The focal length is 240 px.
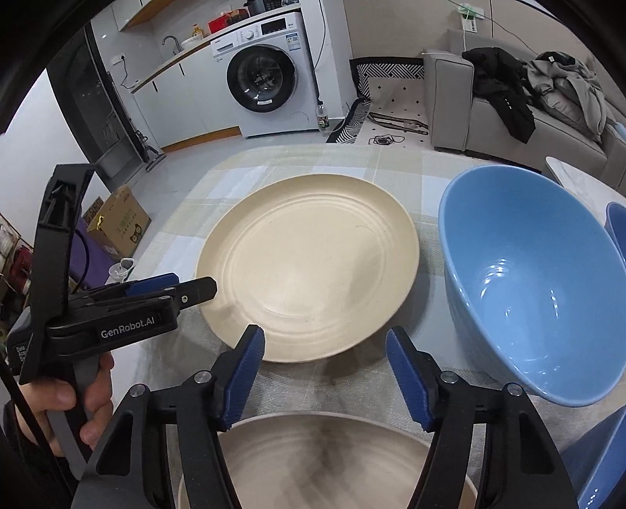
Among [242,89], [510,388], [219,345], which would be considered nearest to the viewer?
[510,388]

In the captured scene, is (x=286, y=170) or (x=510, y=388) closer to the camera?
(x=510, y=388)

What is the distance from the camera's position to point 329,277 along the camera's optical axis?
0.22m

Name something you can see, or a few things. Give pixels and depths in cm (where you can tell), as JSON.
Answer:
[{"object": "large blue bowl", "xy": [540, 289]}, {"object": "sofa", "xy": [490, 132], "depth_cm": 89.9}, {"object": "cardboard box", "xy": [117, 223]}]

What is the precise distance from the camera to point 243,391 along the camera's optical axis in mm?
78

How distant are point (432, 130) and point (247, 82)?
4.184 feet

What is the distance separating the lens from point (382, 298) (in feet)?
0.62

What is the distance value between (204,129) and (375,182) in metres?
2.25

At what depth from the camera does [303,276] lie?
0.23 meters

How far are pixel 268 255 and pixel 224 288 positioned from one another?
0.06m

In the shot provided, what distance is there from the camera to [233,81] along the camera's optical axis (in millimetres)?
1182

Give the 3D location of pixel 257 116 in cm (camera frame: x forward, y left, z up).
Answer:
(149.5, 50.1, 115.2)

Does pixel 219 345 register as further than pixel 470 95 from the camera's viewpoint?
No

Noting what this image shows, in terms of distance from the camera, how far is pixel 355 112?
61.16 inches

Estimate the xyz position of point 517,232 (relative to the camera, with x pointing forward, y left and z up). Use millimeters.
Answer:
(157, -167, 32)

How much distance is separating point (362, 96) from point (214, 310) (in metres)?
2.14

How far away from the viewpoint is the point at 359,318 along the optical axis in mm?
186

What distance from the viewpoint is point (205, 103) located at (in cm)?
149.5
